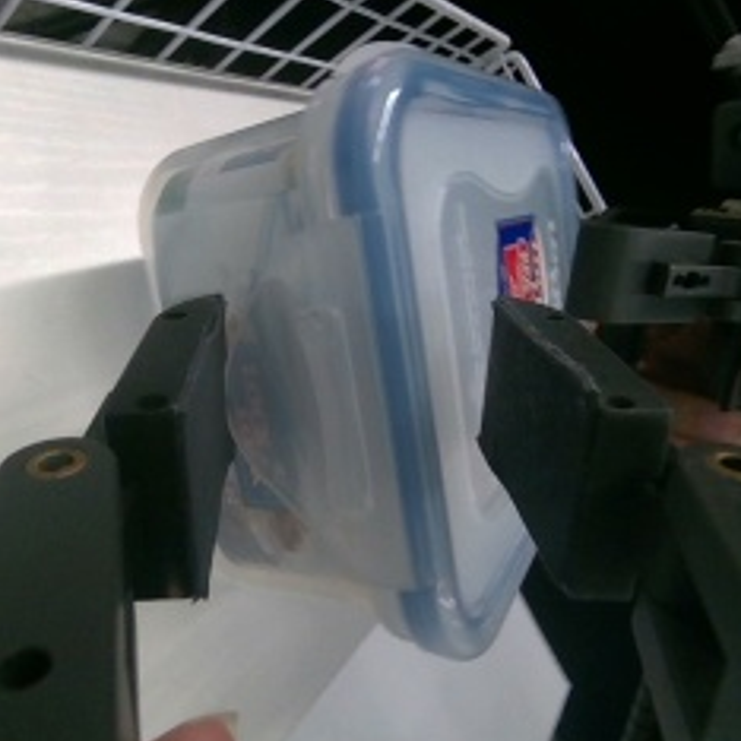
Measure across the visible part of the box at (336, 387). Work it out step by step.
Actual size ≈ 10.9 cm
Edges: (310, 584), (382, 47)
Apparent size = √((382 − 310)² + (584 − 47)²) = 542 px
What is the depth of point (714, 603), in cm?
6.3
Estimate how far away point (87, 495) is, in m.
0.070
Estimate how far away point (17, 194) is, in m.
0.271
